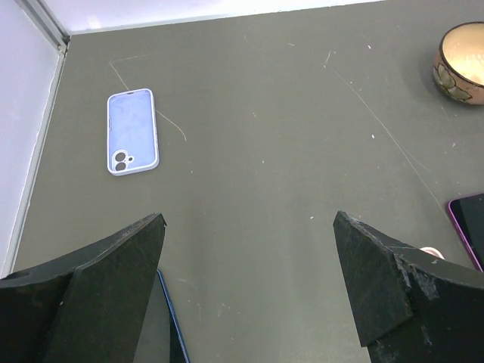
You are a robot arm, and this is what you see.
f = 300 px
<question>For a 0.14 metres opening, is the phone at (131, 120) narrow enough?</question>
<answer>yes</answer>
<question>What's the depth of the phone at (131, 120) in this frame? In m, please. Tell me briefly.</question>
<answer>The camera sees the phone at (131, 120) at a depth of 0.478 metres.</answer>
